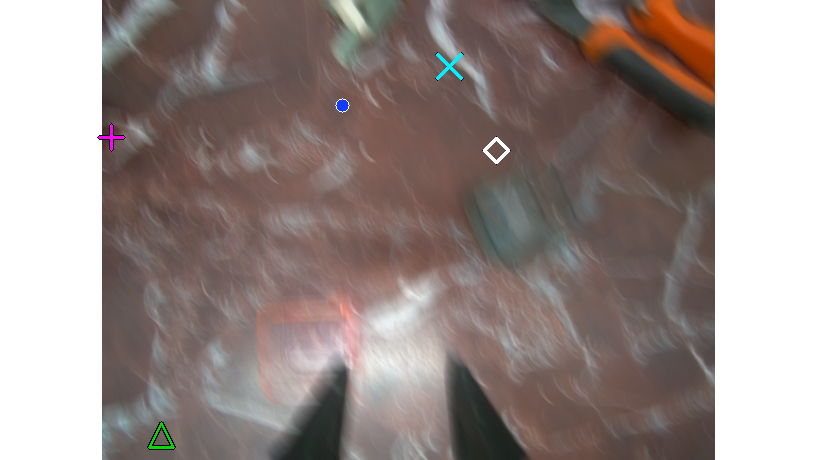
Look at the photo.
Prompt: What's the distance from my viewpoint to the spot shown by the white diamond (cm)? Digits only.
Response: 19.9

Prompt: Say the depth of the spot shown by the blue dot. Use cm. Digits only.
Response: 19.5

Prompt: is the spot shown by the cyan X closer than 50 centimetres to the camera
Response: Yes.

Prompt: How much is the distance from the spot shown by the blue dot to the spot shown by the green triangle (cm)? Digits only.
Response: 27.1

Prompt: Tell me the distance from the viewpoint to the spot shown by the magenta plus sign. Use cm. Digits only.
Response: 18.8

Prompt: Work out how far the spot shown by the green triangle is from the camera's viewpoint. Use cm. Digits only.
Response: 18.9

